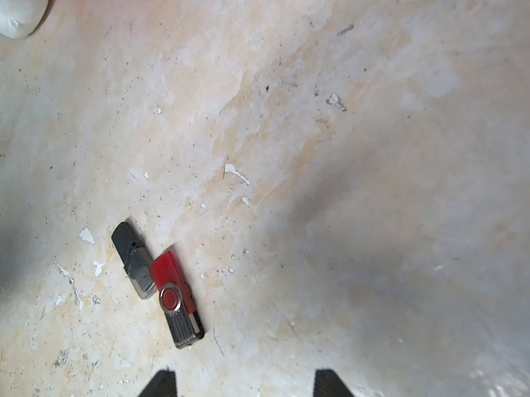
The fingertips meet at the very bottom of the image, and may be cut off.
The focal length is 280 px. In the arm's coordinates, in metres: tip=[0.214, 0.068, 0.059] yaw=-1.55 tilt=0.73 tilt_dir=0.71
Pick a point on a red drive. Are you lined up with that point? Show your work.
Red drive: at (171, 282)
Spot straight below the gripper: (293, 343)
Gap right in the picture ≈ -0.074 m
Gap up in the picture ≈ 0.027 m
Picture right, in the arm's axes = (cos(yaw), sin(yaw)) = (cos(-1.55), sin(-1.55)) = (0.021, -1.000)
Picture up, in the arm's axes = (-sin(yaw), cos(yaw)) = (1.000, 0.021)
Move = gap right × picture right + gap up × picture up = -0.074 × (0.021, -1.000) + 0.027 × (1.000, 0.021) = (0.025, 0.075) m
New position = tip + move = (0.214, 0.068) + (0.025, 0.075) = (0.239, 0.143) m
Distance to move = √(0.025² + 0.075²) = 0.079 m
Lined up (within 0.02 m)? 0.079 ≥ 0.02, so no
